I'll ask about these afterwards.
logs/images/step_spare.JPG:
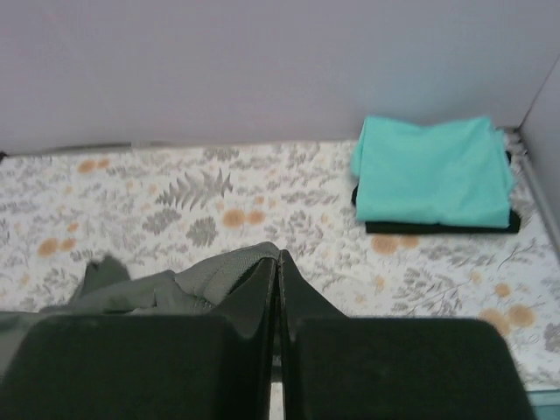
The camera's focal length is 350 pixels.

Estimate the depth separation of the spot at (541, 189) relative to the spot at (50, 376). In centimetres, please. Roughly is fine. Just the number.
55
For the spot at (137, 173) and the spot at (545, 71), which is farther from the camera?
spot at (137, 173)
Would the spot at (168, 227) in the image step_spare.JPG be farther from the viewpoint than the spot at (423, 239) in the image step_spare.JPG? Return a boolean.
true
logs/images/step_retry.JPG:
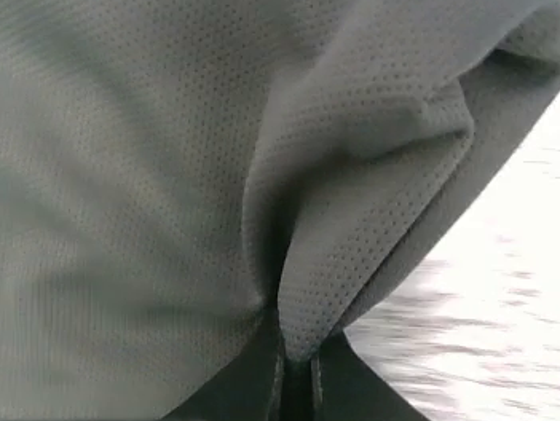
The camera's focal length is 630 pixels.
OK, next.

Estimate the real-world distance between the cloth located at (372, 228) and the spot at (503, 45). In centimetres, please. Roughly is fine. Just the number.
4
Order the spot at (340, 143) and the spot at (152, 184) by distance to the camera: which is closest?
spot at (340, 143)
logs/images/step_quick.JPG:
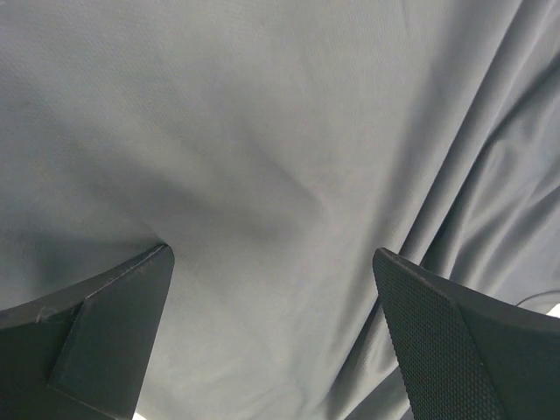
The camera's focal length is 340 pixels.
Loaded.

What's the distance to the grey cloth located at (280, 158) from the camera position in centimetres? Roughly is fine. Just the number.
15
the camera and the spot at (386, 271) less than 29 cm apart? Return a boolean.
true
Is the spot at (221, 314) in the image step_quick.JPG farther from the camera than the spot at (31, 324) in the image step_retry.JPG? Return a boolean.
true
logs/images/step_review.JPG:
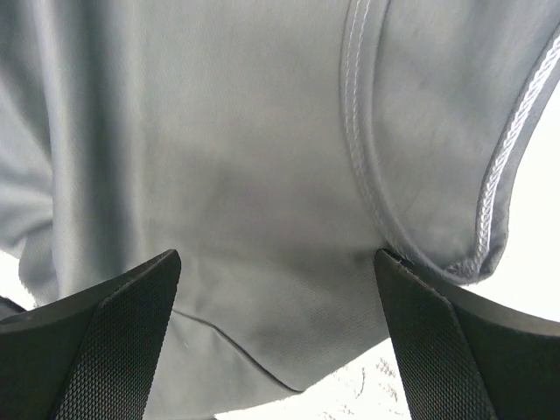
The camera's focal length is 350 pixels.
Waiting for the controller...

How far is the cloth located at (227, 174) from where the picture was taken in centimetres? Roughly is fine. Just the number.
15
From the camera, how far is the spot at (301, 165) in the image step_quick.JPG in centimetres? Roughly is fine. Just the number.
15
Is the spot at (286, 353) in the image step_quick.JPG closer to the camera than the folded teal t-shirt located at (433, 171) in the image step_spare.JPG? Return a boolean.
true
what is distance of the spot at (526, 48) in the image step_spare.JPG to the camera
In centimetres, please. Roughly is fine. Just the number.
53
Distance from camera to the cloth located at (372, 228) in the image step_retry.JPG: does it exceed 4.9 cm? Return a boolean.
true
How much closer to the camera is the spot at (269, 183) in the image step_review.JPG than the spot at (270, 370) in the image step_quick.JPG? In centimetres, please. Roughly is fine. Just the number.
7
